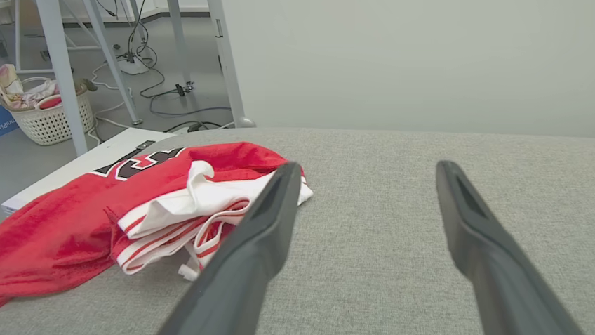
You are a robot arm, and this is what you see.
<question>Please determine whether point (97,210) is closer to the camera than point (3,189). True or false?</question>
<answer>true</answer>
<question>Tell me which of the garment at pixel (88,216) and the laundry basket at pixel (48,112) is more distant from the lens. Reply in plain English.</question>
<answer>Between the garment at pixel (88,216) and the laundry basket at pixel (48,112), the object deeper in the scene is the laundry basket.</answer>
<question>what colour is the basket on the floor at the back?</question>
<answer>the basket is white or cream.</answer>
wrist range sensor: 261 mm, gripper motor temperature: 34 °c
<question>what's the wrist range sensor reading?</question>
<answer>261 mm</answer>
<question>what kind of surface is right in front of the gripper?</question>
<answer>a grey, fabric-like surface</answer>
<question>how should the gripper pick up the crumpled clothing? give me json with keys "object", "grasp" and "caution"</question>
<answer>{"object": "crumpled clothing", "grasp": "pinch a raised fold of the fabric from above", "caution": "lift slowly so it doesn't drag or snag"}</answer>
